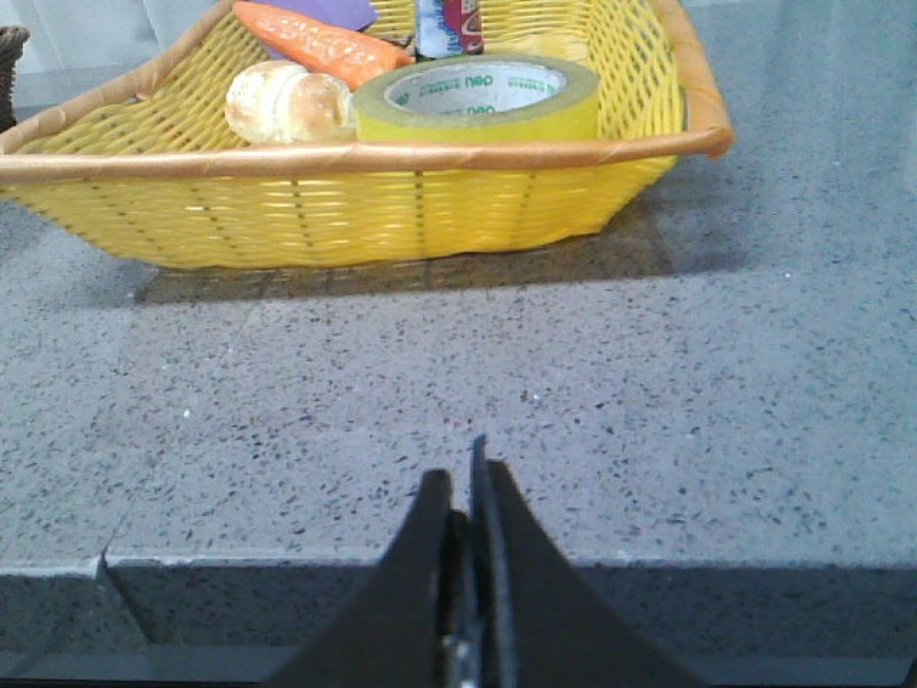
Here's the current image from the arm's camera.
Which way must the camera pan, right or left, for the yellow basket at [135, 165] to leave the frame without ever passing the middle?
a. right b. left
a
With the picture turned half a revolution, where would the gripper lie relative to the carrot, left or right?
a. left b. right
a
